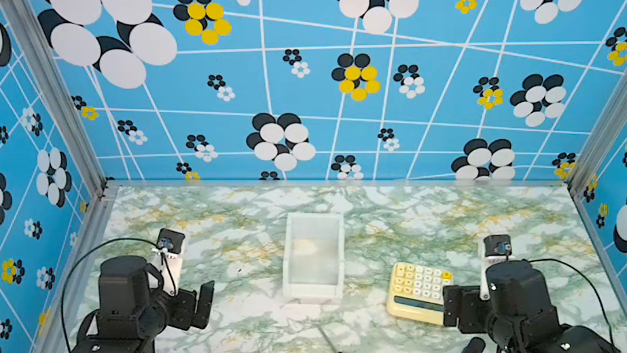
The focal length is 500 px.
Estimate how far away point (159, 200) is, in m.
1.194
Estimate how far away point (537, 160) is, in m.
1.212
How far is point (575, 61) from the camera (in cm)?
100.8
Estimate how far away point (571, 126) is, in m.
1.131
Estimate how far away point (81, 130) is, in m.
1.136
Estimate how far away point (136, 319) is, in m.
0.611
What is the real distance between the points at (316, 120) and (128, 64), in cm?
41.3
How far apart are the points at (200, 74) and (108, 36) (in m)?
0.186
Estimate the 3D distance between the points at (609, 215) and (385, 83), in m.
0.602
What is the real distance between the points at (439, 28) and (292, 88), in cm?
31.7
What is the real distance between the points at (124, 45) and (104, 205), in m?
0.398
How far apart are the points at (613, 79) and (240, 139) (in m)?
0.807
